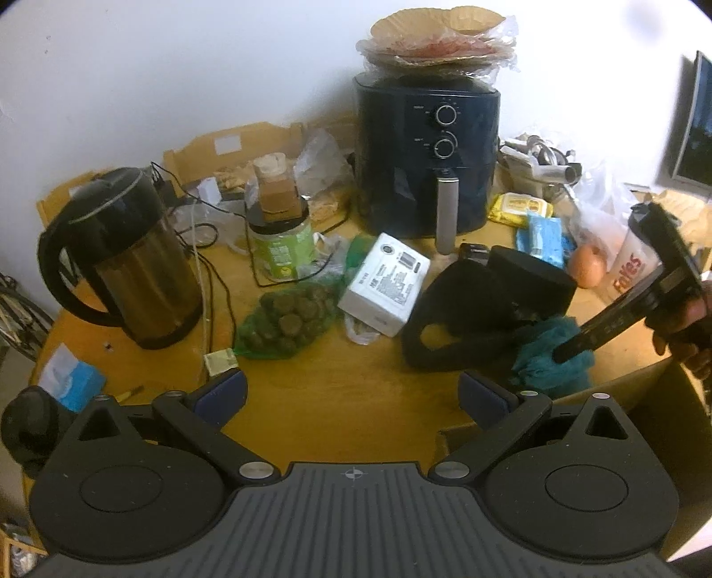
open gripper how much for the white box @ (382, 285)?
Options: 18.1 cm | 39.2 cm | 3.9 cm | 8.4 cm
8.4 cm
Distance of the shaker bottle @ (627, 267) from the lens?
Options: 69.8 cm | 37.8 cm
37.8 cm
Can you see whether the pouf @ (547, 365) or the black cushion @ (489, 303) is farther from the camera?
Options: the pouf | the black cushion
the black cushion
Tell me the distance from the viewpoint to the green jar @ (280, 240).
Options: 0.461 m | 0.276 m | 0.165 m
0.461 m
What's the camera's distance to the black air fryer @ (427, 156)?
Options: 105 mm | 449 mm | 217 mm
449 mm
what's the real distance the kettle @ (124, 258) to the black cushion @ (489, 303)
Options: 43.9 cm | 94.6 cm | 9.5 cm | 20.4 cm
43.9 cm
